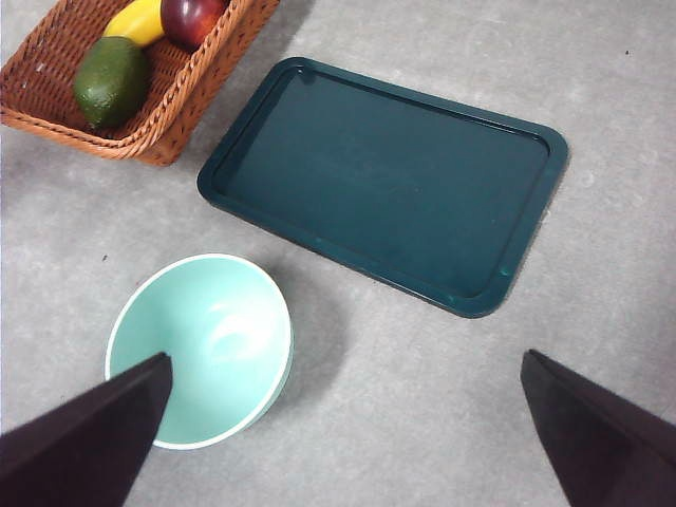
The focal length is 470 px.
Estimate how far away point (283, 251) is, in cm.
37.2
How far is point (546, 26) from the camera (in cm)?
40.9
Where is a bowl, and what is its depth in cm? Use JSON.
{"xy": [202, 350], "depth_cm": 34.4}
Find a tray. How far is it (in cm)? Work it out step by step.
Pixel: (386, 180)
Edges: (244, 108), (534, 235)
Span in the image = sqrt((534 - 244)^2 + (235 - 108)^2) = 317 px
Real span ≈ 26.8 cm
Depth = focal length * real span / span in the image = 470 * 26.8 / 317 = 39.7 cm
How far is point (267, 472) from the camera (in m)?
0.31
